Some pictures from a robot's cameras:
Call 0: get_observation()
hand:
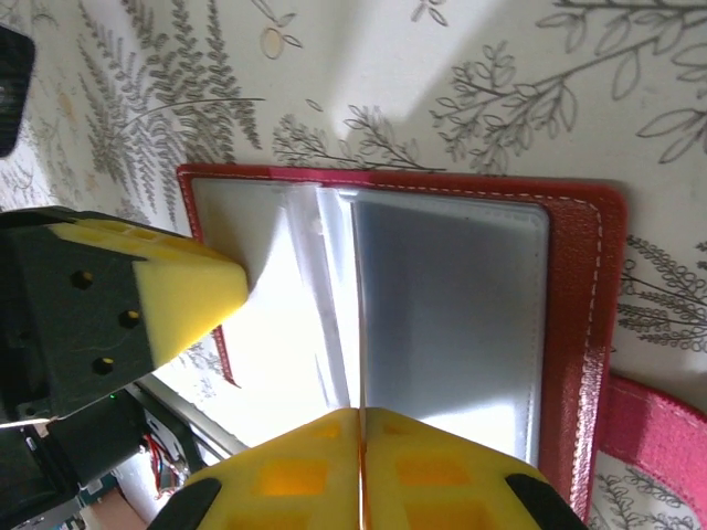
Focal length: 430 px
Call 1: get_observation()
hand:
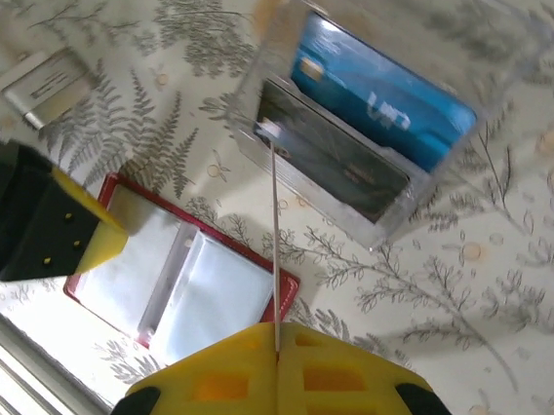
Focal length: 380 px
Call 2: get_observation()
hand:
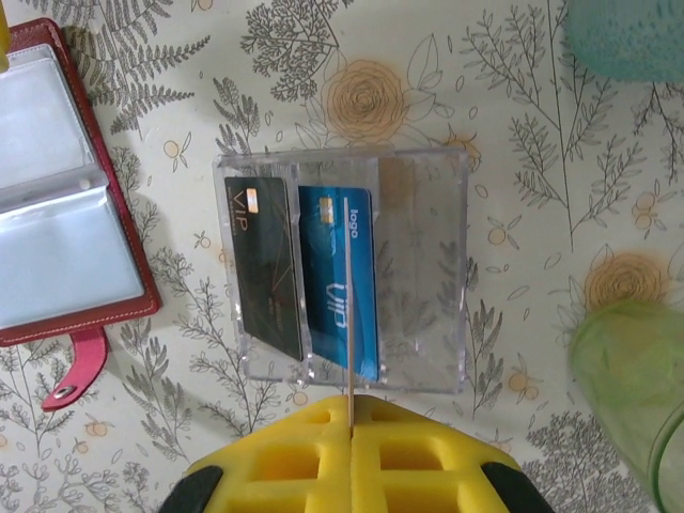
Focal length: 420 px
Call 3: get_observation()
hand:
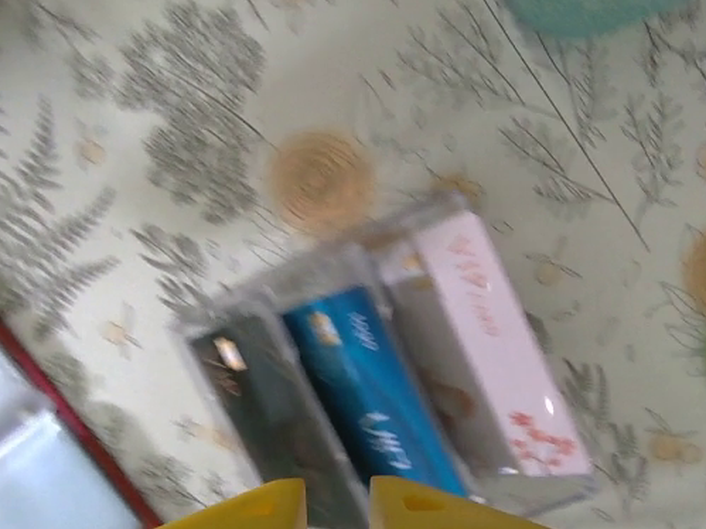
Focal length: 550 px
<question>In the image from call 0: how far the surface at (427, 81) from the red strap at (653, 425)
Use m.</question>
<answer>approximately 0.085 metres</answer>
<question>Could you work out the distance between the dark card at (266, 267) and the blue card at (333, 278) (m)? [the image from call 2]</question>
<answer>approximately 0.034 metres</answer>
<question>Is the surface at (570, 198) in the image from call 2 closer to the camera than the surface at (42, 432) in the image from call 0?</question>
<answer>yep</answer>
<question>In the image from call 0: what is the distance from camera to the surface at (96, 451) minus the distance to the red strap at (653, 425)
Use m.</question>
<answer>approximately 0.259 metres</answer>
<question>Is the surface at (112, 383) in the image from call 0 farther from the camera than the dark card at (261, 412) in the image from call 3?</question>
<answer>nope</answer>
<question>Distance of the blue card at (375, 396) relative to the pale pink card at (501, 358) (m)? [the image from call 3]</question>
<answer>approximately 0.042 metres</answer>
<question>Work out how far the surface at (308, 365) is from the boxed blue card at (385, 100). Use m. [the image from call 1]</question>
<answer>approximately 0.132 metres</answer>
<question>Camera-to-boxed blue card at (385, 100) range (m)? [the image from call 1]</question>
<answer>approximately 0.170 metres</answer>
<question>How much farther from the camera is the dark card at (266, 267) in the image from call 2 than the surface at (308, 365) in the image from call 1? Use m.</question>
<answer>0.127 metres</answer>
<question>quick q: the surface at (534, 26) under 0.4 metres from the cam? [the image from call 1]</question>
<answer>yep</answer>
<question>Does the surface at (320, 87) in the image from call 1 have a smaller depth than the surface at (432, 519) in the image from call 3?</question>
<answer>nope</answer>
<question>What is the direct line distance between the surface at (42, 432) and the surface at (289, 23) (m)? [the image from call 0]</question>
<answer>approximately 0.385 metres</answer>
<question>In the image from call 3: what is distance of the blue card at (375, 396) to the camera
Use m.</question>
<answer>approximately 0.180 metres</answer>
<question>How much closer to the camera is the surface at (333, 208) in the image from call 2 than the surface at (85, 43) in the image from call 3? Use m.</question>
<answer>0.039 metres</answer>
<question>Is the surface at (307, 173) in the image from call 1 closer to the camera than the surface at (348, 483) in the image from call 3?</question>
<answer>nope</answer>
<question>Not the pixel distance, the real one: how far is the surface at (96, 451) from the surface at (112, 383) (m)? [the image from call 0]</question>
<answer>approximately 0.274 metres</answer>
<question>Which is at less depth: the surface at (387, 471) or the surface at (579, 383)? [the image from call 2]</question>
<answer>the surface at (387, 471)</answer>
